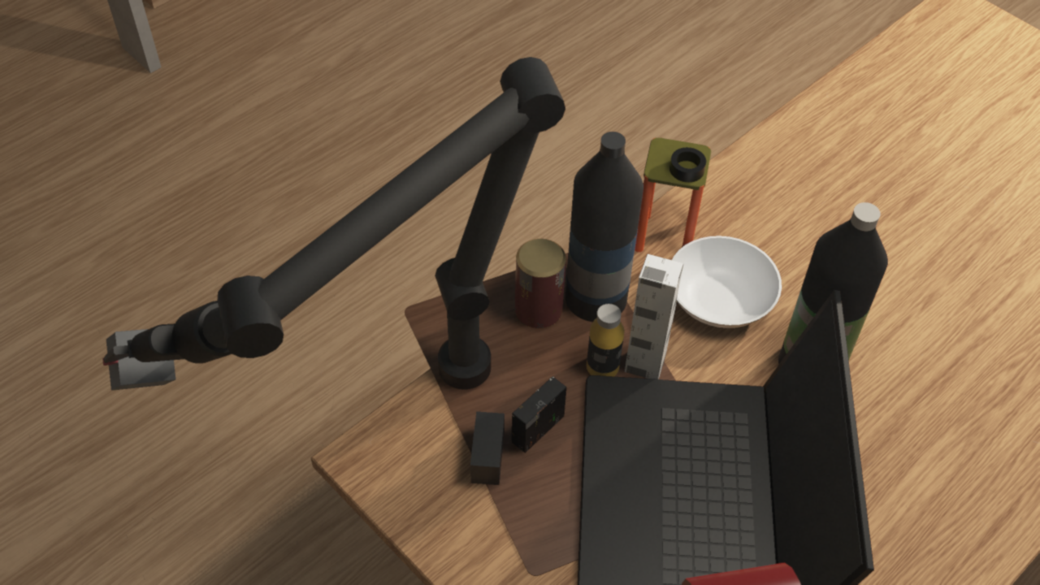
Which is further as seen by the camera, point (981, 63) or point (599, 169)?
point (981, 63)

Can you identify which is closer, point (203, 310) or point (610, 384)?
point (203, 310)

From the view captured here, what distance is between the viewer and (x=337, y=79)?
287.2 cm

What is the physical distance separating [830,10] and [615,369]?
1.807m

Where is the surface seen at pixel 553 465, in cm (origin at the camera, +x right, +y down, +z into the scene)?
(4.3, 21.9, 152.2)

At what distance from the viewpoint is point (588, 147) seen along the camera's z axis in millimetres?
2745

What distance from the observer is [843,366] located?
1351 mm

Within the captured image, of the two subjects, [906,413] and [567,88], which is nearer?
[906,413]

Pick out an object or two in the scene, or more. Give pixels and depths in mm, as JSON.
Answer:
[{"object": "bottle", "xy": [605, 342], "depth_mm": 1537}, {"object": "block", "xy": [487, 448], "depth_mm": 1484}]

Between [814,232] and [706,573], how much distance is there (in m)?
0.587

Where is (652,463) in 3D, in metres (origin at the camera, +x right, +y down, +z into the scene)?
(0.168, 0.216, 1.512)

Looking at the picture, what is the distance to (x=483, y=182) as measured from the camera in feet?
4.378

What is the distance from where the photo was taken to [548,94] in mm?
1215

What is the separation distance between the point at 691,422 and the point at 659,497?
120 millimetres

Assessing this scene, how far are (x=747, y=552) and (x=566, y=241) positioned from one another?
1221mm

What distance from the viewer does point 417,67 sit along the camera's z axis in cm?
290.2

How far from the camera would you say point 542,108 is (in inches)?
48.34

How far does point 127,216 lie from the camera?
2.595 metres
